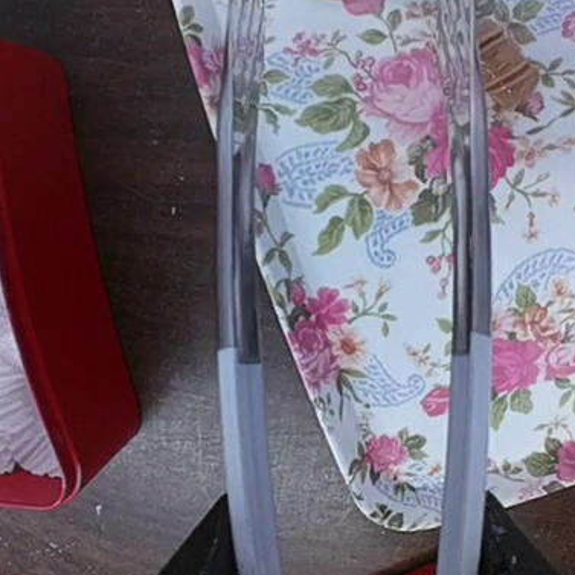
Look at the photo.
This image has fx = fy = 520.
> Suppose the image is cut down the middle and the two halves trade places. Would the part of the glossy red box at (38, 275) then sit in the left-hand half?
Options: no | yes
no
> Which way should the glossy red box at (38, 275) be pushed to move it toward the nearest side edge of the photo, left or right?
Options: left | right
left
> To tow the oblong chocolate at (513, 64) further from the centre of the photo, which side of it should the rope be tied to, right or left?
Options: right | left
right
